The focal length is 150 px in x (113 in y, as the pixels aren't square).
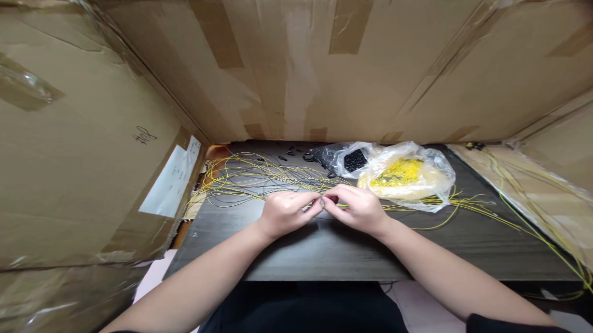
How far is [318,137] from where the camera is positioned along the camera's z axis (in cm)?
53.0

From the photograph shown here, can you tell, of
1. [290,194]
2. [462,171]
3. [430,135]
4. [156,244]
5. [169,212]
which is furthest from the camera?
[430,135]

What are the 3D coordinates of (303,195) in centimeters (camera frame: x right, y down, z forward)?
(1.1, 6.3, 25.4)

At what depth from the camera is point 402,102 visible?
38.2 centimetres

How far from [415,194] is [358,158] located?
0.192 m

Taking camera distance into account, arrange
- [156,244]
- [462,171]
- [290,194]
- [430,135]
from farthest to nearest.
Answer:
[430,135] → [462,171] → [156,244] → [290,194]

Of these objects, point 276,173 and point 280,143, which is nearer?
point 276,173

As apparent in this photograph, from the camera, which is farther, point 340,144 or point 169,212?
point 340,144

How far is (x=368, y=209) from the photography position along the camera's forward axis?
227mm

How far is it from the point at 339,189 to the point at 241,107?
0.393m

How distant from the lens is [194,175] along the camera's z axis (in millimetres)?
442

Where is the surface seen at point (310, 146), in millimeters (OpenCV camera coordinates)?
(49, -95, 541)

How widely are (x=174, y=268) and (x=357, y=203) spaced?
373 mm

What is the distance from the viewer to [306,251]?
0.957 feet

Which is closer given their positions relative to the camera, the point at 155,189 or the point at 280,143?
the point at 155,189

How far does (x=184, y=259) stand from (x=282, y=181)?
285 mm

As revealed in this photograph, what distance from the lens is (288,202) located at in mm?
236

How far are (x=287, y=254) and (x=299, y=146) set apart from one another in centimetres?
40.4

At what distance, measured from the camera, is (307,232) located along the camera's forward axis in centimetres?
32.1

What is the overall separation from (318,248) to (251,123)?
1.569 ft

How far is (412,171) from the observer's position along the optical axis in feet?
1.407

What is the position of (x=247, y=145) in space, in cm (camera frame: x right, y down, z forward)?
(-18.0, -10.1, 56.0)

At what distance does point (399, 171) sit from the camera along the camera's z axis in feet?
1.435
